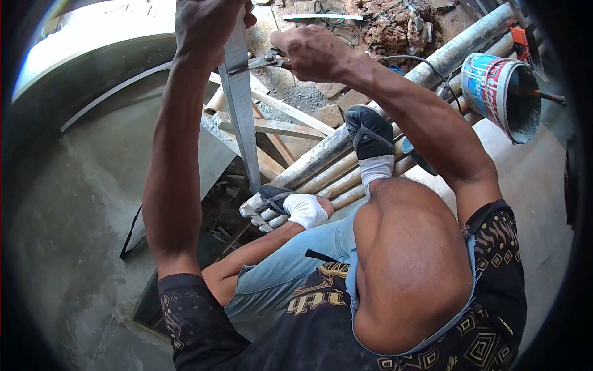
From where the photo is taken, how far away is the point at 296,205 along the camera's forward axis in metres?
0.57

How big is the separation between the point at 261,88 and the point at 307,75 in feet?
5.98

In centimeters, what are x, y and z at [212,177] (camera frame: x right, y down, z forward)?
(-49.1, -2.8, 113.6)

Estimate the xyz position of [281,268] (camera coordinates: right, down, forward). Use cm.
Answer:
(-1.8, 18.7, 38.2)

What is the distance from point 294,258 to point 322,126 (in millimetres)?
872

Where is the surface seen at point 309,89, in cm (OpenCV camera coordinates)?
(19.5, -93.8, 175.6)

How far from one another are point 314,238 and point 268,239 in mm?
120

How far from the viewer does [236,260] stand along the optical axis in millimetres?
387

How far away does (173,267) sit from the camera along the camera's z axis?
0.19 metres

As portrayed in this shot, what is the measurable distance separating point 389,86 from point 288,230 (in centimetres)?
41.7

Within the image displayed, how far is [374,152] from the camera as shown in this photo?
430 millimetres

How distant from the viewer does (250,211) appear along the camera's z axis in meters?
0.75

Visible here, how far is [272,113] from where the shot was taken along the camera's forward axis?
1.99m

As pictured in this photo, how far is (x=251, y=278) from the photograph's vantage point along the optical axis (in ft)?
1.17

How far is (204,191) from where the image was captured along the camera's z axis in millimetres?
1030

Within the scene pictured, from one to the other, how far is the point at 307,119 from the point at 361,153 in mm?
691

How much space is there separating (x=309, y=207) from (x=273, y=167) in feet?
0.75

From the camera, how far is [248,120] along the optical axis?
36.1cm
